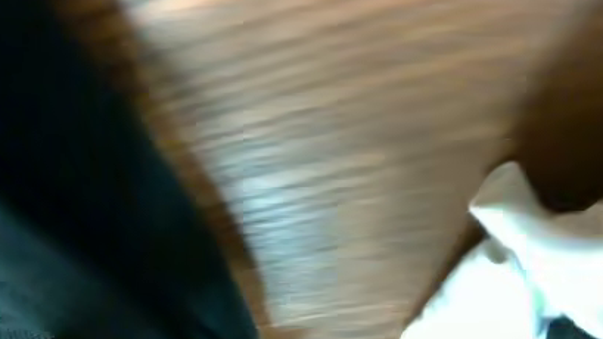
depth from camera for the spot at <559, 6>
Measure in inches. The depth is 2.4 inches.
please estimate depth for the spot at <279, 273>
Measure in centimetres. Roughly 9.2 centimetres from the viewpoint.
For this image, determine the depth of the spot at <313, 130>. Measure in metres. About 0.073 metres from the camera.
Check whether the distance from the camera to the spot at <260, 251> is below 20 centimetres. Yes
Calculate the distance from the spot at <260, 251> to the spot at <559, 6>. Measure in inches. Somewhere around 2.4 inches.
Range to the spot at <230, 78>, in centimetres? I'd estimate 7.0 centimetres.
